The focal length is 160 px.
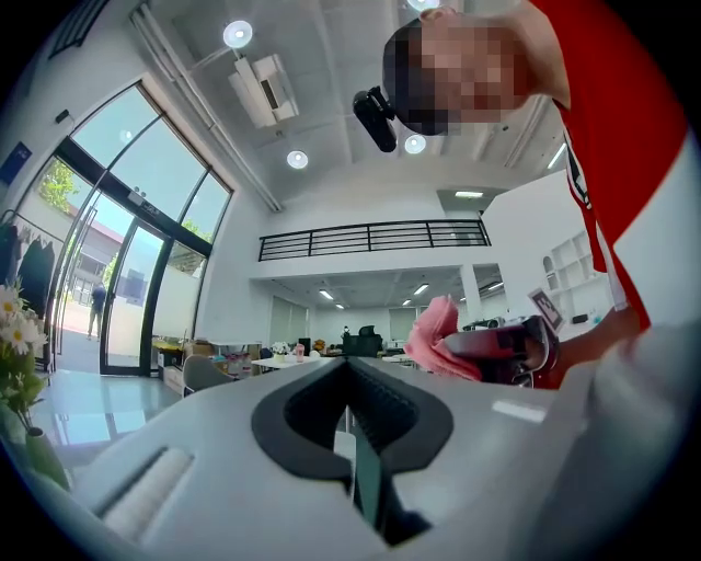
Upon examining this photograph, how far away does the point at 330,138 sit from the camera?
3850 millimetres

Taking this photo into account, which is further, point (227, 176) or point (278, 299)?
point (278, 299)

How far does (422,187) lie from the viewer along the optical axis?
434.0 centimetres

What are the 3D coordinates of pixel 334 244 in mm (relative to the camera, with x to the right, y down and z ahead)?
(-304, -856, 4145)

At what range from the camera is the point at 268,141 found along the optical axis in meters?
3.62

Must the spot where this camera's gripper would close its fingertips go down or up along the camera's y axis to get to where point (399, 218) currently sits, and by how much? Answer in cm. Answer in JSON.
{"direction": "up", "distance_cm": 163.1}

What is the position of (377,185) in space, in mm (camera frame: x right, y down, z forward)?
(913, -2767, 4526)

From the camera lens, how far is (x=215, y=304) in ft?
9.55

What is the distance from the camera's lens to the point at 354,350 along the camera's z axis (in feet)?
9.00

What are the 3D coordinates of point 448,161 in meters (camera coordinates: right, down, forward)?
(3.467, -3.991, 4.446)

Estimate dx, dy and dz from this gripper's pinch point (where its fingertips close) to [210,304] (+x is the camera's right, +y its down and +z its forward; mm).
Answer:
(-2746, 462, 2685)

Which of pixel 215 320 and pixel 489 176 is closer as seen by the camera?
pixel 215 320

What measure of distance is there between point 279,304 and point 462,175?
7580 millimetres

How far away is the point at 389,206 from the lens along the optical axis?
4.26 meters

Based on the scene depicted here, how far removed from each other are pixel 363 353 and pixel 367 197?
4011 mm

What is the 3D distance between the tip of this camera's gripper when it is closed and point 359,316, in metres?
7.42

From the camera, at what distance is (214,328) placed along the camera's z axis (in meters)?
2.80

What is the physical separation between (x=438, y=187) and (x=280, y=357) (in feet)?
18.64

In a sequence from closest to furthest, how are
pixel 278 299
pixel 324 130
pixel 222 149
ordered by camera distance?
1. pixel 222 149
2. pixel 324 130
3. pixel 278 299

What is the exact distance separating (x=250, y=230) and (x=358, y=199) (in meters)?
3.13

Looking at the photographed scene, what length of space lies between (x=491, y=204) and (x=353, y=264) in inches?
151.31

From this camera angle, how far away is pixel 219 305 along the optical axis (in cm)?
301.2

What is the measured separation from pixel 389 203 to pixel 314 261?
2.60m

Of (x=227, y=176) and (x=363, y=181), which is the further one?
(x=363, y=181)

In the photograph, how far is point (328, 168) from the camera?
15.674ft

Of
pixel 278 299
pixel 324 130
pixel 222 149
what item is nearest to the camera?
pixel 222 149

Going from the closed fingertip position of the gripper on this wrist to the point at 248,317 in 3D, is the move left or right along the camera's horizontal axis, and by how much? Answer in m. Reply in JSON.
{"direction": "left", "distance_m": 2.534}
